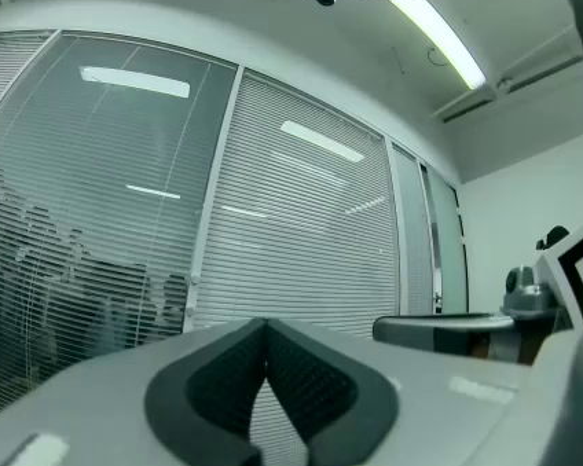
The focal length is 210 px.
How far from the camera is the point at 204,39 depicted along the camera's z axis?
0.84m

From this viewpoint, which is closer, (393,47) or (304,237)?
(304,237)

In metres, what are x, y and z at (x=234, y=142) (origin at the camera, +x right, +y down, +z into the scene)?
(-0.241, -0.392, 0.820)

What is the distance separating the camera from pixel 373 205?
1.19 meters

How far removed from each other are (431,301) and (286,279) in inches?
44.98

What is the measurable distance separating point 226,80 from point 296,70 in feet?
1.81

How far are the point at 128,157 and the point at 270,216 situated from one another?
58.5 cm

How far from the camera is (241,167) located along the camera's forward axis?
81.2cm

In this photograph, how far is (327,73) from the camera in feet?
4.35

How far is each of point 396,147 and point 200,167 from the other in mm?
1546

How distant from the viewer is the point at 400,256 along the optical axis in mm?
1177

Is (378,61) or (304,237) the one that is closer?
(304,237)

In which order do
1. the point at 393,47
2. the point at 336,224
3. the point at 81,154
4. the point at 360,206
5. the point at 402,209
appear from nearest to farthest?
1. the point at 81,154
2. the point at 336,224
3. the point at 360,206
4. the point at 402,209
5. the point at 393,47

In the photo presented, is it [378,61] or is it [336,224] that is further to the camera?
[378,61]

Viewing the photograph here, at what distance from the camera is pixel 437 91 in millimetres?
2179

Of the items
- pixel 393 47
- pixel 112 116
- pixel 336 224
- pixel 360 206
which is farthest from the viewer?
pixel 393 47

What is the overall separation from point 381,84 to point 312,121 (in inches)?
51.47

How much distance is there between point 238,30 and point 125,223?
1410mm

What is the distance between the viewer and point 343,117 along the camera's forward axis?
1266mm

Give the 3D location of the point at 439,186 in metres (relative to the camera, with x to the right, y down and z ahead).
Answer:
(1.507, -0.453, 1.874)

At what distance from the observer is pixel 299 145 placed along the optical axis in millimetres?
1003

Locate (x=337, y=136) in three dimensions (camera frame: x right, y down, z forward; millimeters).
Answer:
(289, -582, 1185)

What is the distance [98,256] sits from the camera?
0.48 meters
